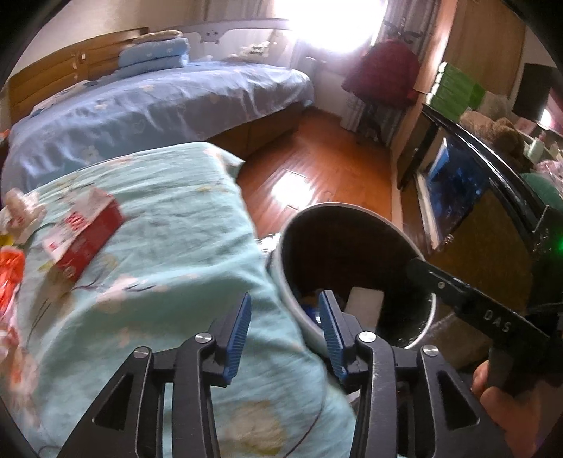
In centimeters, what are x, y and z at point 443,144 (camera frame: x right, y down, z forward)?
(62.7, -39.0, 63.0)

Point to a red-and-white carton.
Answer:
(84, 232)

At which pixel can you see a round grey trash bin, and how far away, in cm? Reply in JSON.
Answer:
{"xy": [358, 252], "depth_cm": 30.0}

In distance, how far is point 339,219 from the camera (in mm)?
272

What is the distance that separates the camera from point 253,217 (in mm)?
835

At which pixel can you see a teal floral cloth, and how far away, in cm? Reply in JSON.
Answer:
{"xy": [169, 246], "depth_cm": 15.4}

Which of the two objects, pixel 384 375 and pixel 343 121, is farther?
pixel 343 121

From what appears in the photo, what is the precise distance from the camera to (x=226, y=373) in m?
0.066

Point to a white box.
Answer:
(364,302)

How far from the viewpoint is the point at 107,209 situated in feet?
0.446

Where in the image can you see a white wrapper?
[21, 208]

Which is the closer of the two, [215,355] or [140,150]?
[215,355]

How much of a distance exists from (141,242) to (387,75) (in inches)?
74.45

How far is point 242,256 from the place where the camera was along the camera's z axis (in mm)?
159

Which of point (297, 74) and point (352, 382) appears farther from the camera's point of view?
point (297, 74)

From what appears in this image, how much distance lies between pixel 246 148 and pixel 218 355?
1.006m

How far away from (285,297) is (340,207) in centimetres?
14.8

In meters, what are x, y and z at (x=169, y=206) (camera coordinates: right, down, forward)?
(-0.108, -0.033, 0.180)

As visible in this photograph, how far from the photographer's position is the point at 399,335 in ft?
0.640

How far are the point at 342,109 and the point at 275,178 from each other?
58.22 inches

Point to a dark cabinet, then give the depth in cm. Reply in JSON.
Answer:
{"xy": [457, 183], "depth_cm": 48.4}

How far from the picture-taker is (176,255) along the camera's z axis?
151 millimetres

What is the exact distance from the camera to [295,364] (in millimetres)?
116
